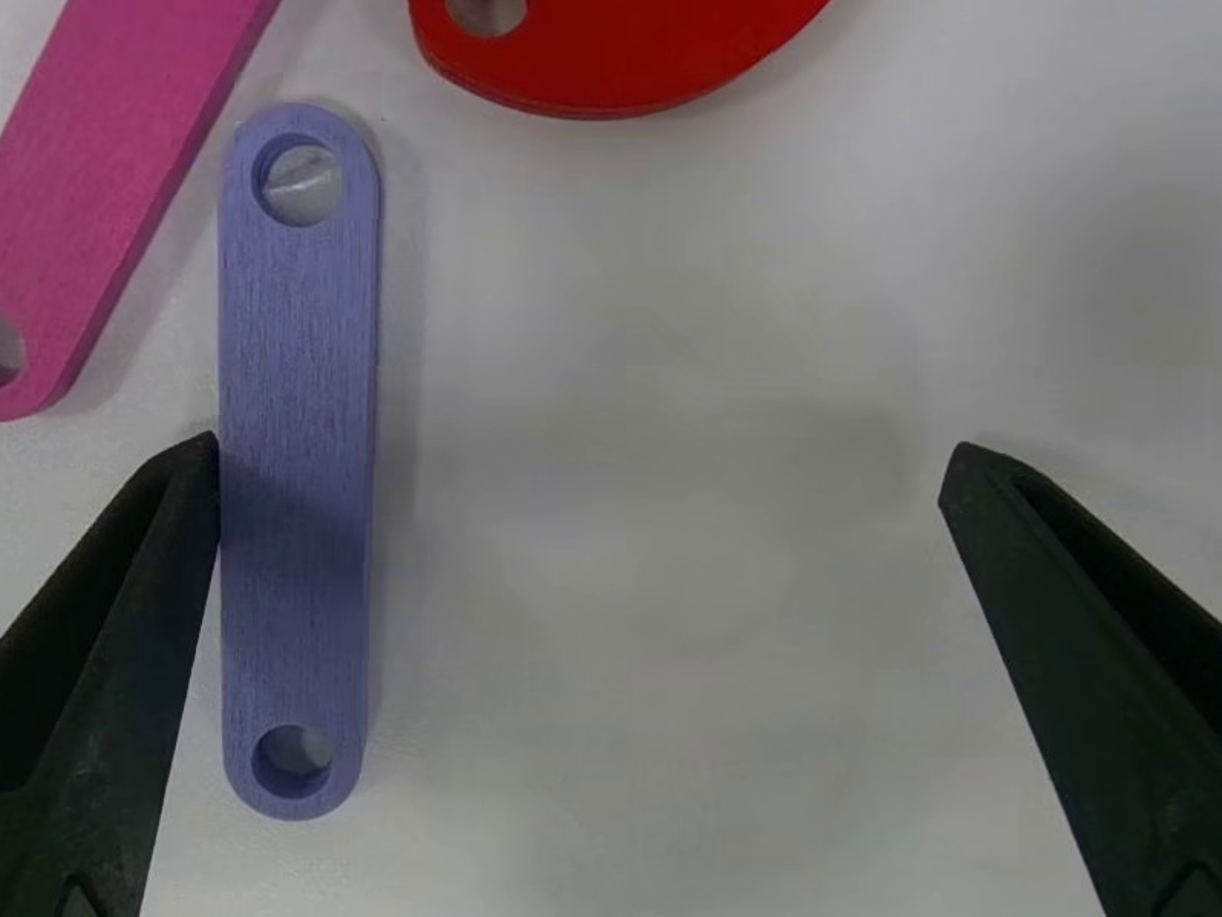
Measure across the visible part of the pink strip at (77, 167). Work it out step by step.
Physical size: about 1.9 cm
Opposite edges: (3, 128), (161, 213)
Size in the image = sqrt((161 - 3)^2 + (213 - 128)^2) = 179 px
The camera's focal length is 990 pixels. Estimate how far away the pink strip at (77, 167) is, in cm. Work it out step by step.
Depth = focal length * physical size / size in the image = 990 * 1.9 / 179 = 10.5 cm
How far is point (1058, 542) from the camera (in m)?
0.097
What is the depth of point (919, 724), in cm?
13.2
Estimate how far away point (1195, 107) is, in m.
0.116
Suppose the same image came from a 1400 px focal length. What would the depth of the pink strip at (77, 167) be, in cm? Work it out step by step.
Depth = focal length * physical size / size in the image = 1400 * 1.9 / 179 = 14.9 cm
